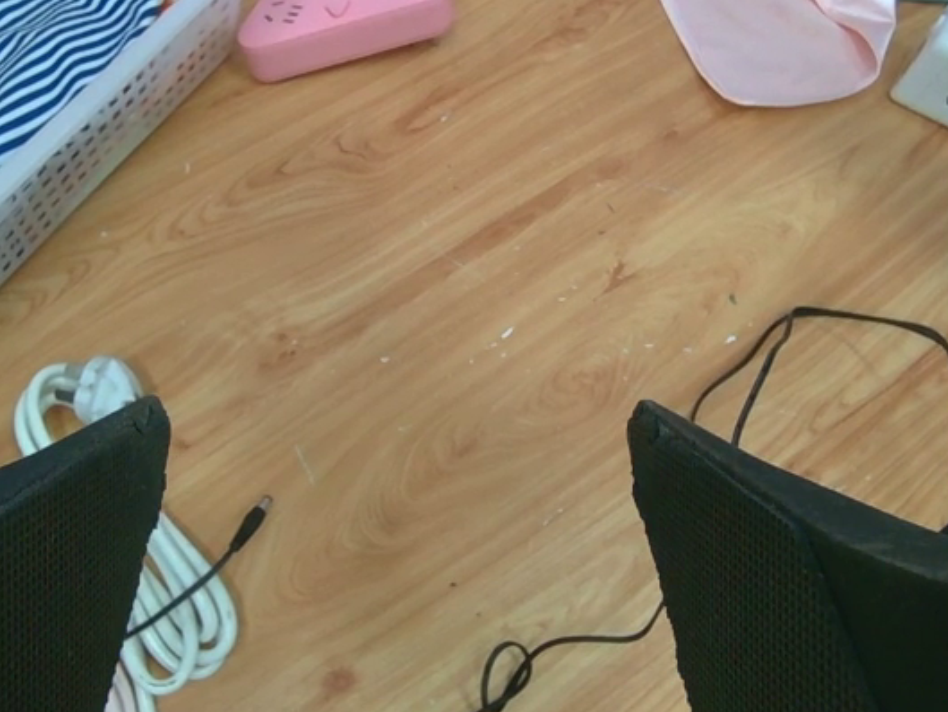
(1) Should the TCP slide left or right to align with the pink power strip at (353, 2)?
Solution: left
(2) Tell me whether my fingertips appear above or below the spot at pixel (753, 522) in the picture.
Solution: above
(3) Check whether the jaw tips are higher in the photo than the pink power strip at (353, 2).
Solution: no
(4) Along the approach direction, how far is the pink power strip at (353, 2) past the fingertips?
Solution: 0.370 m
